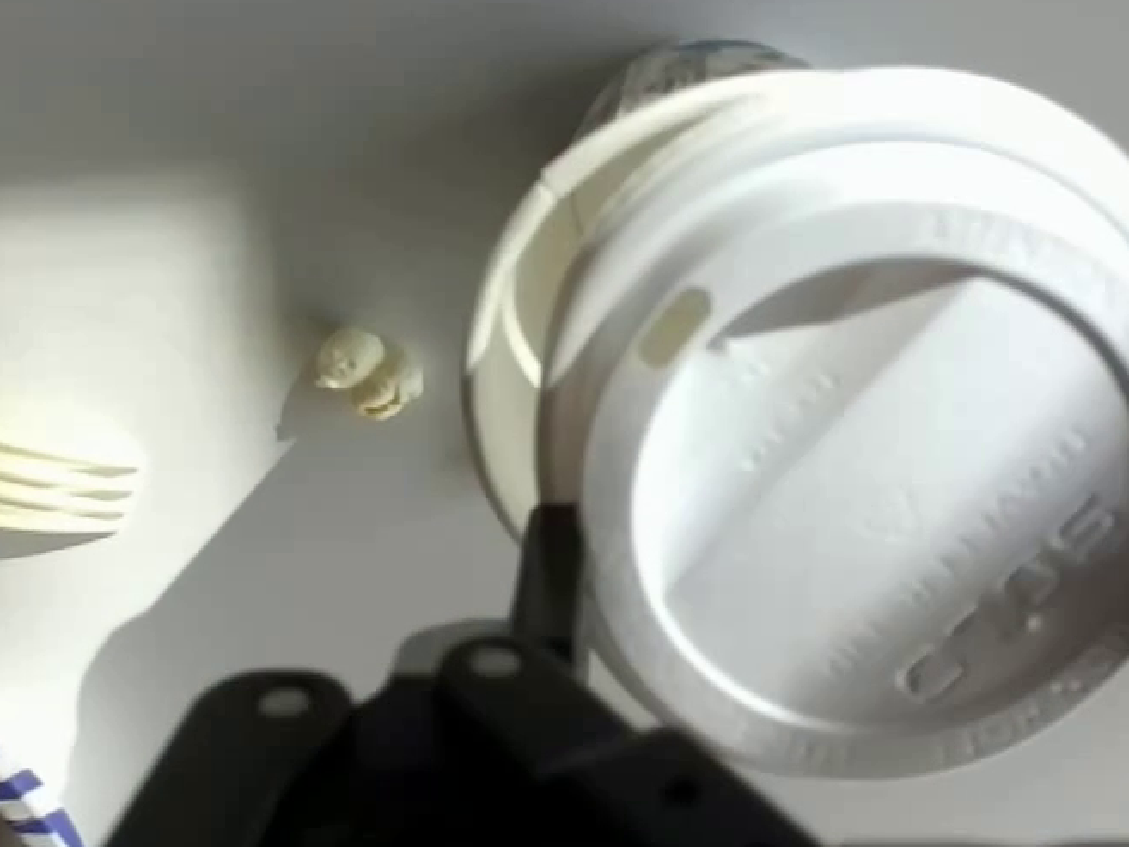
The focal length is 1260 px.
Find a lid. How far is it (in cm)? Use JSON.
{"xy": [878, 397], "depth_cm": 15.0}
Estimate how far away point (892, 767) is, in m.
0.165
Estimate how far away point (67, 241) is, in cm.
27.8
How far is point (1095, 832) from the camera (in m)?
0.376
